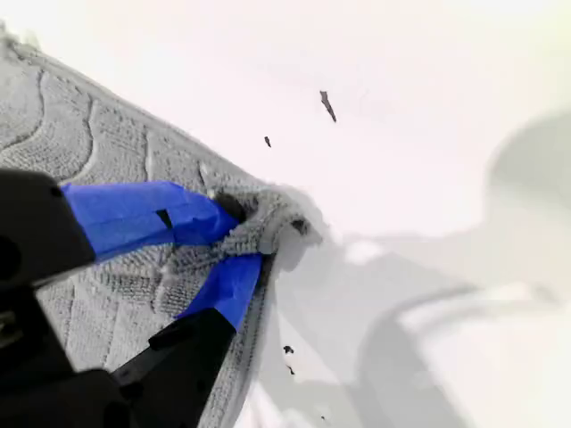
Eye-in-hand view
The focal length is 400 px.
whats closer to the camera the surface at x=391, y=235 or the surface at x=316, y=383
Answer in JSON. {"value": "surface at x=391, y=235"}
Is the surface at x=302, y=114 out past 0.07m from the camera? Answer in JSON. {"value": true}
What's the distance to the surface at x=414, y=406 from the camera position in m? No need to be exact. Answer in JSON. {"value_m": 0.14}
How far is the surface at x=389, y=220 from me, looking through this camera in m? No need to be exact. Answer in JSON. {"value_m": 0.13}
